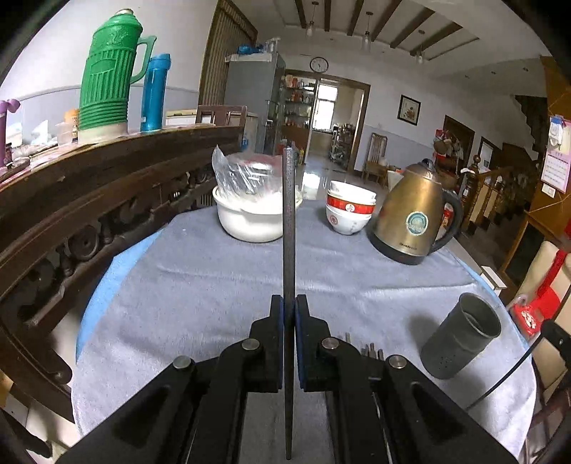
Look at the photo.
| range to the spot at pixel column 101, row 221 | 283 mm |
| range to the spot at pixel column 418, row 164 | 405 mm |
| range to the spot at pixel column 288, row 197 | 100 mm |
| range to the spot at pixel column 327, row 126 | 4253 mm |
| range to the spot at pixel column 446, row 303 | 347 mm |
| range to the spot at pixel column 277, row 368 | 70 mm |
